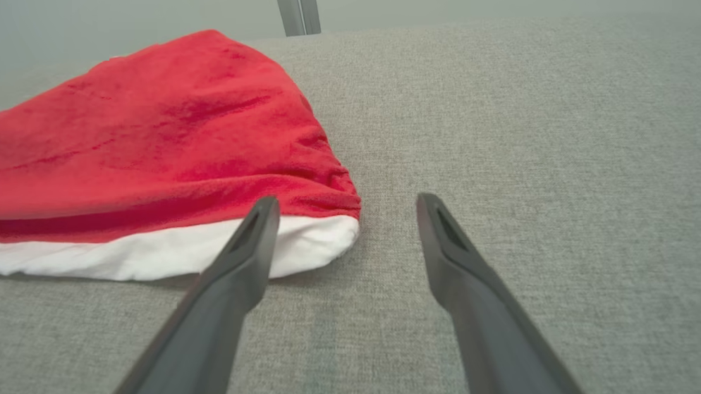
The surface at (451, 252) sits 85mm from the camera.
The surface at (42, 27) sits 680mm from the camera.
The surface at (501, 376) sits 64mm from the camera.
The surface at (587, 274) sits 145mm from the camera.
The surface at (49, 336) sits 148mm from the camera.
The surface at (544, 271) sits 147mm from the camera.
